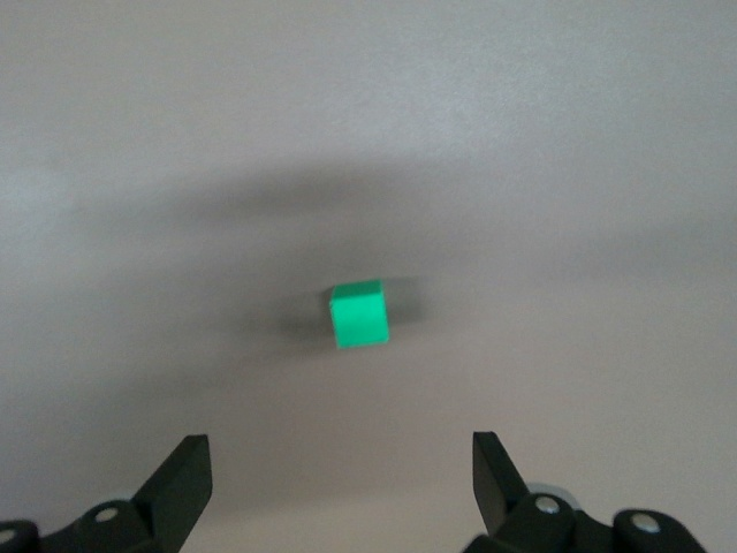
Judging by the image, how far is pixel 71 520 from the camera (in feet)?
1.269

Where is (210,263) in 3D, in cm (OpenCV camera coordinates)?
(-11.6, -1.1, 31.9)

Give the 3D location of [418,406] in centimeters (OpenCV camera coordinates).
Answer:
(3.7, 10.1, 35.1)

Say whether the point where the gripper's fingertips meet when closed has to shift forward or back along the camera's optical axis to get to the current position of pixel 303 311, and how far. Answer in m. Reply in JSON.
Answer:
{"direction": "forward", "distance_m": 0.166}

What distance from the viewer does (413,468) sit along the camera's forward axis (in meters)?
0.368

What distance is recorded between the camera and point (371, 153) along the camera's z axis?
0.296 metres

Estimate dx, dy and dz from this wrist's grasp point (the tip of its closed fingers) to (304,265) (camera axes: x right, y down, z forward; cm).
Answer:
(-3.7, -6.9, 15.6)

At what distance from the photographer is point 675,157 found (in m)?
0.295

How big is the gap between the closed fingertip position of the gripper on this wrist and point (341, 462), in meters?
0.224

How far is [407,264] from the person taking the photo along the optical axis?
0.318 metres

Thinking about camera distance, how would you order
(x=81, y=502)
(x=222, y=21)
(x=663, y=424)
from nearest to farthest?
(x=222, y=21) < (x=663, y=424) < (x=81, y=502)

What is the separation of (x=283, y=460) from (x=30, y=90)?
321 millimetres

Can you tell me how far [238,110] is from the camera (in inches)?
11.37

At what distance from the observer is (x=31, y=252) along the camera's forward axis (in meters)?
0.318

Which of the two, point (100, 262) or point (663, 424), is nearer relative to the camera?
point (100, 262)

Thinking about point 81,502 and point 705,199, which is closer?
point 705,199

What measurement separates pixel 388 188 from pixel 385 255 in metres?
0.047

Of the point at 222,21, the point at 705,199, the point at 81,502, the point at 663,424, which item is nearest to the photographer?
the point at 222,21

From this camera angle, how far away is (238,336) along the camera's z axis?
0.336m

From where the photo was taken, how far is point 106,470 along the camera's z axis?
14.65 inches

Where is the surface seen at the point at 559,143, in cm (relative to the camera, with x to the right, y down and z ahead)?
(12.4, -8.9, 29.3)

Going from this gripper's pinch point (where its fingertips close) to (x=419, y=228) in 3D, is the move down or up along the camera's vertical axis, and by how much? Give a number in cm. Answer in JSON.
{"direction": "up", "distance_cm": 9.4}

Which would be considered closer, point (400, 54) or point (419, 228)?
point (400, 54)

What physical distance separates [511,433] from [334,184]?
240 mm

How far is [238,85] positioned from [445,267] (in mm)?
183

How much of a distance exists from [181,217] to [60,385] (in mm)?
175

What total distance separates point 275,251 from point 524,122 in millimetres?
189
